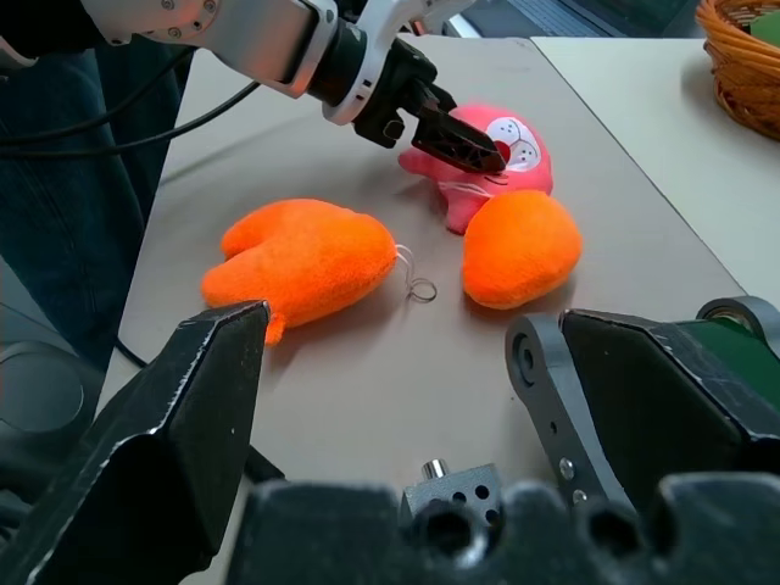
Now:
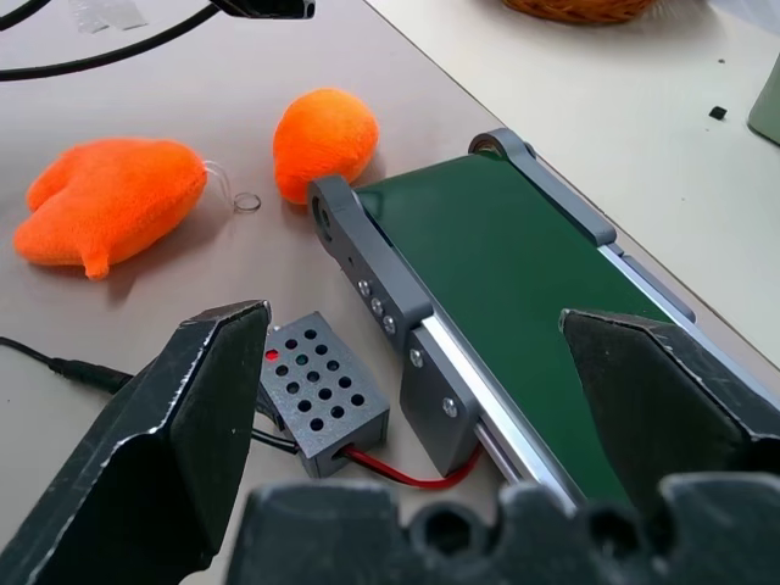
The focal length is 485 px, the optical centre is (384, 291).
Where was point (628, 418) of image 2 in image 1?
on the gripper
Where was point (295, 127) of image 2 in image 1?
[496, 226]
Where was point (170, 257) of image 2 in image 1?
[336, 332]
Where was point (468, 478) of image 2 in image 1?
out of view
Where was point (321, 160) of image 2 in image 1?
[519, 271]
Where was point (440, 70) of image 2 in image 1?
[648, 180]
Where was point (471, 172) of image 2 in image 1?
[709, 345]
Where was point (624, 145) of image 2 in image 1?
out of view
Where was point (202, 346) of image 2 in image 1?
on the gripper
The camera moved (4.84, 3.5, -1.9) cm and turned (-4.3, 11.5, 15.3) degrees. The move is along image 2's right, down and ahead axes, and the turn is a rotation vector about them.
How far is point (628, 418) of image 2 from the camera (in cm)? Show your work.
Same point in image 1: it moves with the camera, so can't triangulate
Depth ≈ 7.9 cm
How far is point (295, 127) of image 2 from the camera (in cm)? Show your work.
Same point in image 1: (496, 226)
Lens distortion: small
With the camera's turn undone = (496, 226) rotated by (4.3, -11.5, -15.3) degrees = (373, 176)
Disparity in x = 373 - 295 = 78 px
Pixels from centre = 373 - 384 = -11 px
Depth = (focal length × move right - pixels from centre × move ahead) / disparity = (485 × 4.84 - (-11) × (-1.9)) / 78 = (2347.4 - 20.9) / 78 = 2326.5 / 78 = 29.8 cm
